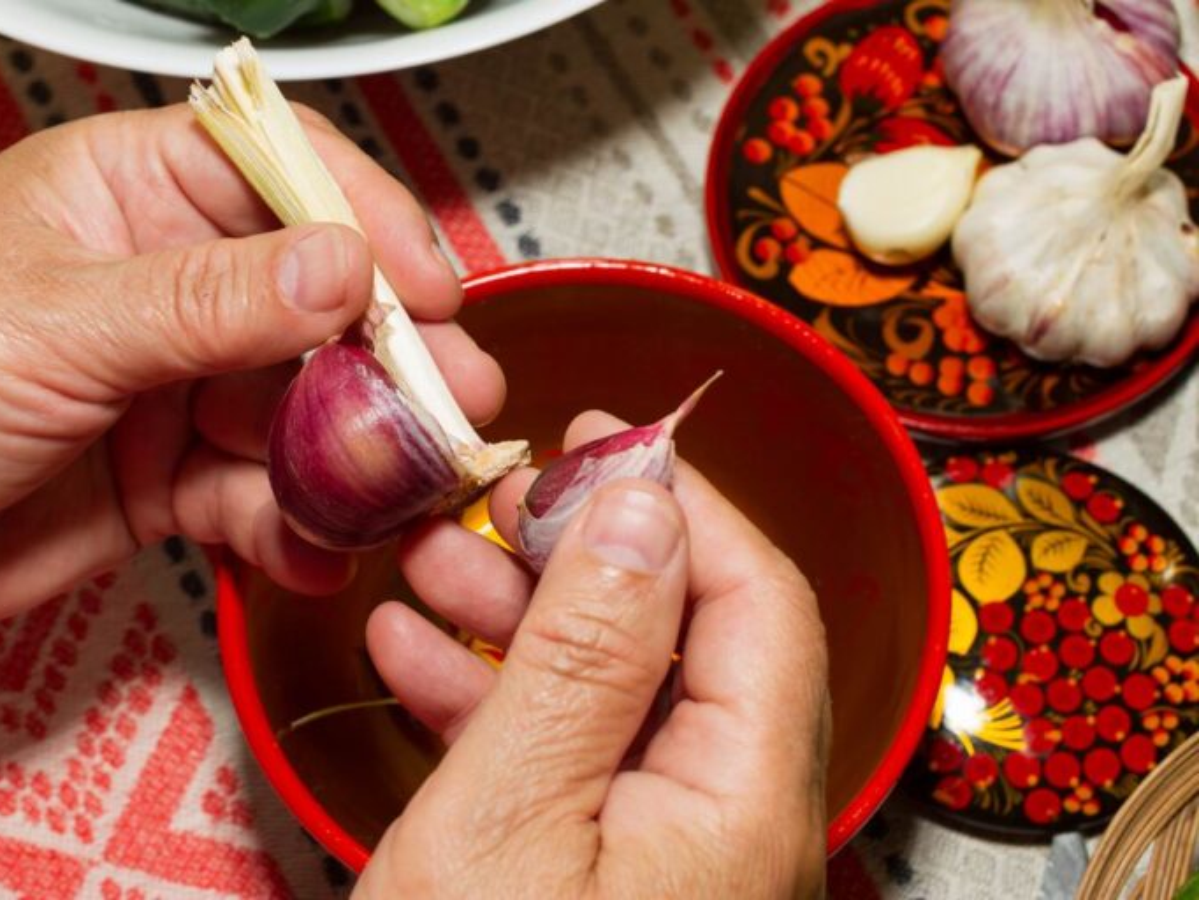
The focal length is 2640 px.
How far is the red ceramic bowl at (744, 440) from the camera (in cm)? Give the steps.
Opposite edges: (215, 563), (948, 563)
True size ≈ 13.6 cm
Size in the image = 948 − 215 = 733 px
Distance from the camera = focal length × true size / size in the image = 2640 × 13.6 / 733 = 49.0 cm
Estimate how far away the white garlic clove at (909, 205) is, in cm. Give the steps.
Opposite edges: (835, 199), (970, 199)
True size ≈ 2.9 cm
Size in the image = 970 − 835 = 135 px
Distance from the camera = focal length × true size / size in the image = 2640 × 2.9 / 135 = 56.7 cm
